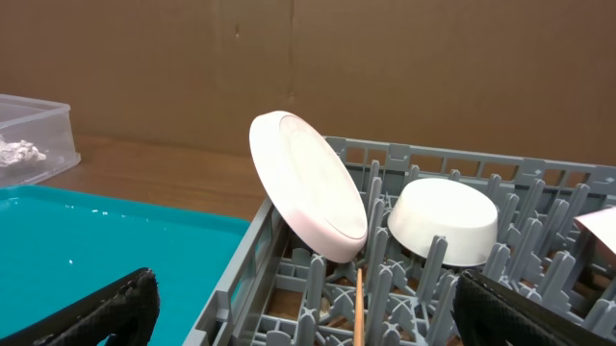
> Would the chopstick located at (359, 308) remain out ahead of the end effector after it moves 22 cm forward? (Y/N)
N
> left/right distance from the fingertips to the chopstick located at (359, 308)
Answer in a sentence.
Laterally, the chopstick located at (359, 308) lies away from the gripper tips by 1.9 in to the right.
